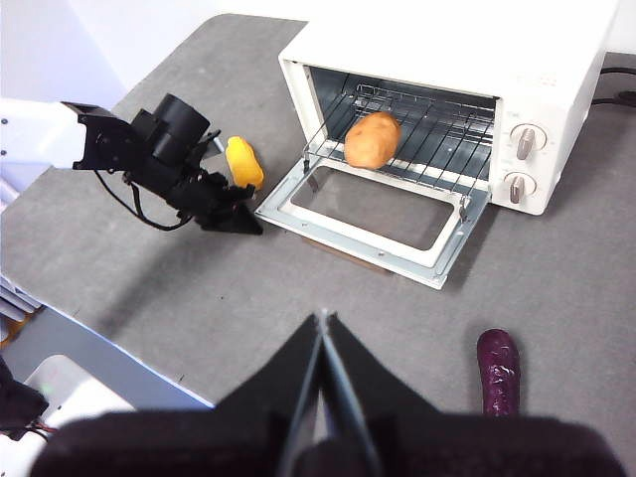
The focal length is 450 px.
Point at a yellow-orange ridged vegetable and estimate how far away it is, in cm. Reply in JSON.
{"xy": [243, 163], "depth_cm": 73.2}
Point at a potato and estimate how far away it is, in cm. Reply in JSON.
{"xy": [373, 138], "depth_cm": 58.5}
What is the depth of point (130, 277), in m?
0.690
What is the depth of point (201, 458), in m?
0.052
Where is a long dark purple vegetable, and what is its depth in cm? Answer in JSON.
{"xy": [499, 383], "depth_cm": 45.6}
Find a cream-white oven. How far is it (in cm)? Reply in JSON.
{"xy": [468, 40], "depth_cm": 53.1}
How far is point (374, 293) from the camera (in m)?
0.591
